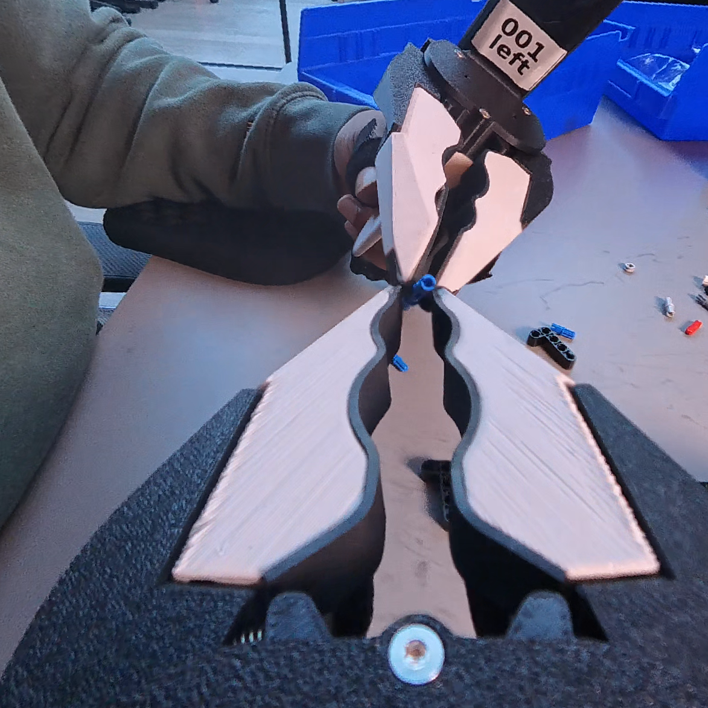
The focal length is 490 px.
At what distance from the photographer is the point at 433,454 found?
0.238 metres

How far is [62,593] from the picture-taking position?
0.223ft

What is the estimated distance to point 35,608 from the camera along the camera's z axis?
7.90 inches

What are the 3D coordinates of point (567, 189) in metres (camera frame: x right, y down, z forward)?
(0.205, -0.157, 0.431)

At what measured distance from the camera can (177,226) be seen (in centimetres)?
35.0

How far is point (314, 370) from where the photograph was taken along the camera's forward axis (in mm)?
103

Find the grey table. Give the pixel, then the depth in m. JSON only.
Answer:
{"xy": [626, 213], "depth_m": 0.398}

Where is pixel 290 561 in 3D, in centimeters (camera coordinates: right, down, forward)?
(-0.8, 2.7, 6.7)

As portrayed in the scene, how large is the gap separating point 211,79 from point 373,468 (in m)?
0.367

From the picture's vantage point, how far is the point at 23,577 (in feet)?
0.686

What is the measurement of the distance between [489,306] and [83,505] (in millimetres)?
242

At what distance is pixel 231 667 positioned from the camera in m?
0.054

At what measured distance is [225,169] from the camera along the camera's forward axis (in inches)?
13.80

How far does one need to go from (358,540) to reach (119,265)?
0.366 meters
